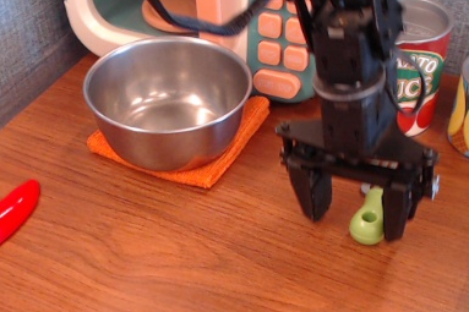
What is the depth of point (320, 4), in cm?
40.4
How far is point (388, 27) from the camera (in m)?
0.385
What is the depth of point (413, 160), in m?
0.420
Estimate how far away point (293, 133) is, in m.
0.457
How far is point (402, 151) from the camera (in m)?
0.427
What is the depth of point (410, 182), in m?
0.429
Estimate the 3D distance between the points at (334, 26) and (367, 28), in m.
0.017
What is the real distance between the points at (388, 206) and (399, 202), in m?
0.009
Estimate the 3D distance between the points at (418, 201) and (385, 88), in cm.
7.8
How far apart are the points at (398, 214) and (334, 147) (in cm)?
5.6
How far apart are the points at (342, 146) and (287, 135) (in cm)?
4.0
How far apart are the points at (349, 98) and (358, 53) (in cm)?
2.5
